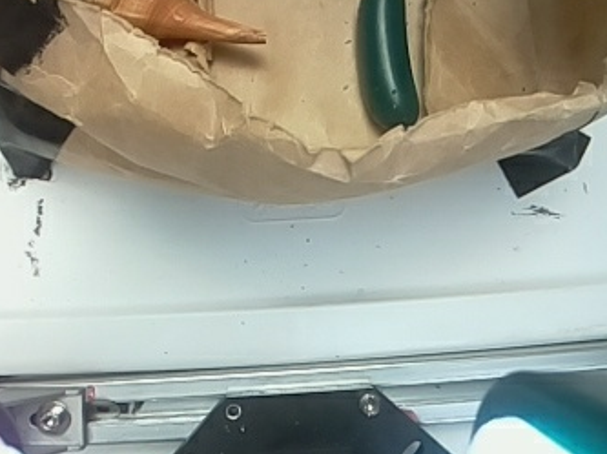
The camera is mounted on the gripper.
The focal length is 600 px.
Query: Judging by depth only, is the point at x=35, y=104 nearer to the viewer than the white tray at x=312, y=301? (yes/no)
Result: Yes.
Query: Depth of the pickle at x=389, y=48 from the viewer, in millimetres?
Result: 273 millimetres.
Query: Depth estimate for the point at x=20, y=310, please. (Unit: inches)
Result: 10.6 inches.
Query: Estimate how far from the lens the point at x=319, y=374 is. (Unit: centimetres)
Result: 28.1 centimetres.
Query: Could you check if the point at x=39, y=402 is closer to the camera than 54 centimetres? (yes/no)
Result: Yes.
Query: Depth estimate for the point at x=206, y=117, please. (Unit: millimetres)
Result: 157 millimetres.
